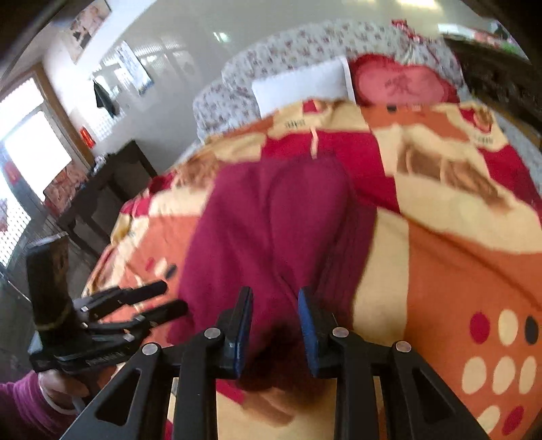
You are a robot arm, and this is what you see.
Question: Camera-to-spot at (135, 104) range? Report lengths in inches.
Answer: around 45.3 inches

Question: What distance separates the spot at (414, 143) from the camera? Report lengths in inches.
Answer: around 11.2 inches

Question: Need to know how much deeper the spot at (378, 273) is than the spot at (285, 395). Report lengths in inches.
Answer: around 1.5 inches

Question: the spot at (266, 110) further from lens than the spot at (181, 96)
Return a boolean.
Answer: false

